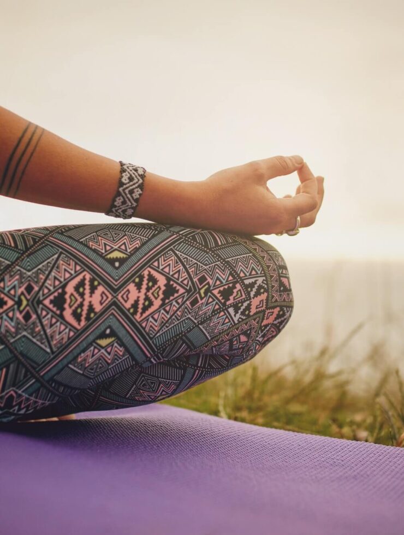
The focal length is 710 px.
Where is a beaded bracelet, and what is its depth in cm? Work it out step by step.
Position in the image: (128, 191)
Opposite edges: (119, 217), (135, 165)
Apparent span = √((135 - 119)² + (217 - 165)²) = 54 px
True span ≈ 5.6 cm
Depth = focal length × true span / apparent span = 710 × 5.6 / 54 = 73.6 cm
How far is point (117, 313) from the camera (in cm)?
66.1
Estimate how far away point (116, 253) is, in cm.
67.5
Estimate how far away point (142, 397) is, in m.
0.737
